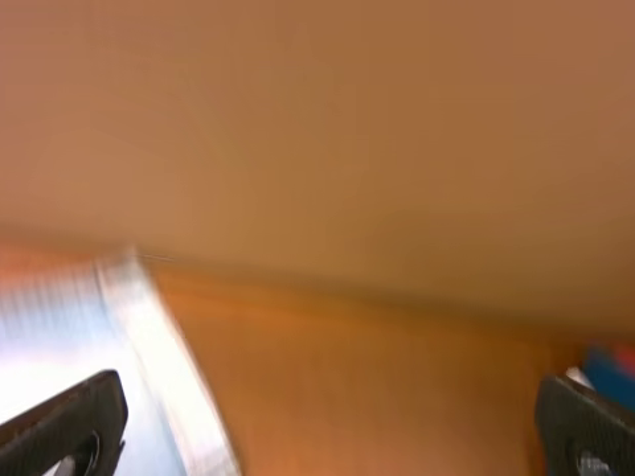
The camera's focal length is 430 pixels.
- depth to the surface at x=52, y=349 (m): 0.320
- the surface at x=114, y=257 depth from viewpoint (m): 0.378
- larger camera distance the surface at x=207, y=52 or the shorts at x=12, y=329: shorts at x=12, y=329
